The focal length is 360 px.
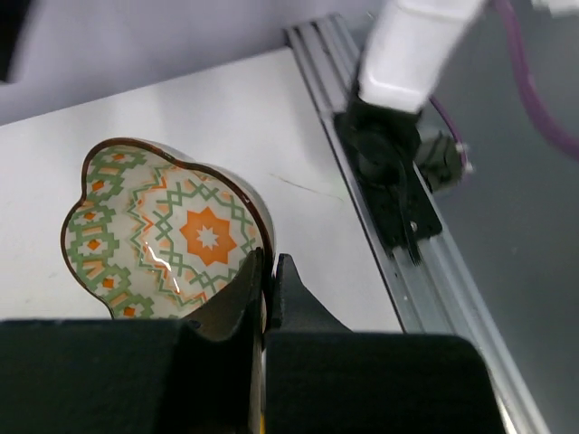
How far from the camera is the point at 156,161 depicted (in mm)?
158

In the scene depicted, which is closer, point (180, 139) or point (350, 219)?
point (350, 219)

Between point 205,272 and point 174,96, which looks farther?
point 174,96

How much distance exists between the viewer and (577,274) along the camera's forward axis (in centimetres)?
37.1

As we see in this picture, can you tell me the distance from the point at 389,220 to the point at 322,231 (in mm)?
77

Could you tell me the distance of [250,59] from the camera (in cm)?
54.3

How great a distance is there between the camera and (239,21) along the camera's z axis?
1.722 feet

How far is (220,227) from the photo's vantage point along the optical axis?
0.163m

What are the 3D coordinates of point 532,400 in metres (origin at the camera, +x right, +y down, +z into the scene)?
(0.229, 0.170, 0.328)

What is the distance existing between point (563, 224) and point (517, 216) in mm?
48

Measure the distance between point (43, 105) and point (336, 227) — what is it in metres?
0.505

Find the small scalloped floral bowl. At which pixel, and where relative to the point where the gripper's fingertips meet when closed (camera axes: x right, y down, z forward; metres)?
(164, 237), offset (-0.054, -0.009, 0.021)

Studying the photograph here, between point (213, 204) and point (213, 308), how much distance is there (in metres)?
0.081

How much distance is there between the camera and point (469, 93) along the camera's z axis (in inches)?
18.94

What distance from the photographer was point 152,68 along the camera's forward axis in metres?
0.552

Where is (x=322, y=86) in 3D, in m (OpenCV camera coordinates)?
(0.049, -0.190, 0.505)

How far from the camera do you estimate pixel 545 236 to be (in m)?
0.391

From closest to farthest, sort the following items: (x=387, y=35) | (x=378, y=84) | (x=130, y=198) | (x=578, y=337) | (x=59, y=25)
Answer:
(x=130, y=198) < (x=387, y=35) < (x=378, y=84) < (x=578, y=337) < (x=59, y=25)
